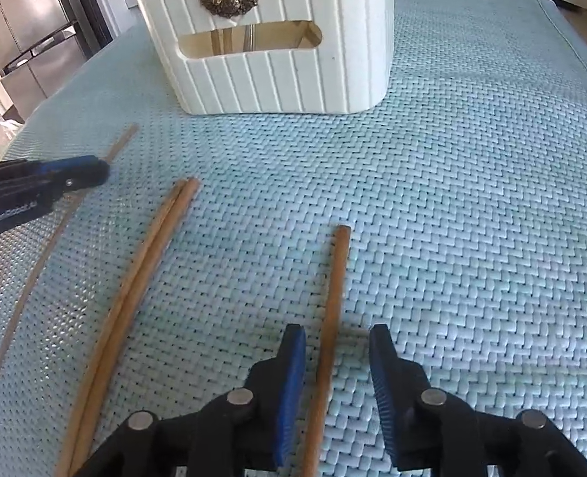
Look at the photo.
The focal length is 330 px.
[request] In this picture, how far from the camera is the light blue woven mat at (502, 195) in centimetres? No need to be exact. Tell me briefly.
[reply] Around 15 cm.
[request] Let me know the depth of pixel (264, 221). (Unit: centimetres) No need to be exact. Tell me briefly.
[reply] Around 16 cm.
[request] I need the actual distance from the light blue woven mat at (502, 195) to pixel (485, 187), not the on-screen one. (Unit: centimetres) No need to be exact. Tell me briefly.
[reply] Straight line: 1 cm.
[request] How far back from the lens is pixel (558, 368) in centimetres? No need to be exact. Tell me briefly.
[reply] Somewhere near 10 cm.
[request] Checking: how far is pixel (290, 224) from my camera right now in centimetres? No need to be exact. Tell me briefly.
[reply] 16 cm.
